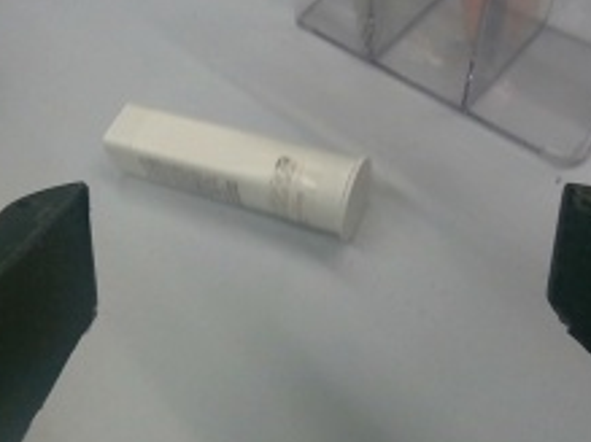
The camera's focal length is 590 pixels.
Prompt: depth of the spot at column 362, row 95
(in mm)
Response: 222 mm

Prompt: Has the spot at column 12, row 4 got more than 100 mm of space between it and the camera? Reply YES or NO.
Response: YES

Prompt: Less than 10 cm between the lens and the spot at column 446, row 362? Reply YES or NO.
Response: NO

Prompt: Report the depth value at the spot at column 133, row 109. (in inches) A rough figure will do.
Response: 8 in

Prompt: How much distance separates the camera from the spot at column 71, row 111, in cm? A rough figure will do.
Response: 23 cm

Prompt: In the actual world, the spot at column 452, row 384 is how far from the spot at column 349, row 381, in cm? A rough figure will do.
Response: 3 cm

